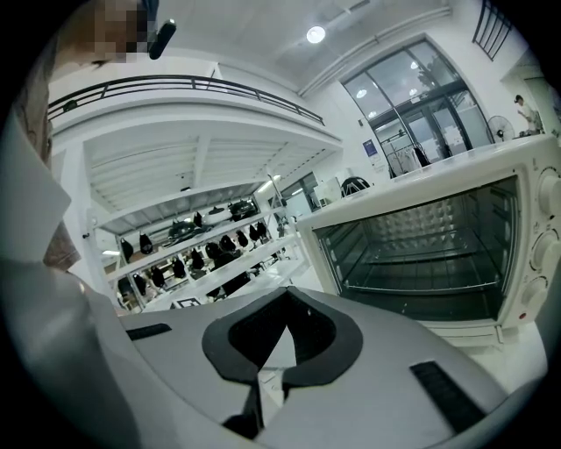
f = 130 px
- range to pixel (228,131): 57.6 inches
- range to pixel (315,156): 165.0 inches
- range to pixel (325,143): 116.1 inches
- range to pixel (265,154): 117.0 inches
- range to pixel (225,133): 58.8 inches
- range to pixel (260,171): 149.3 inches
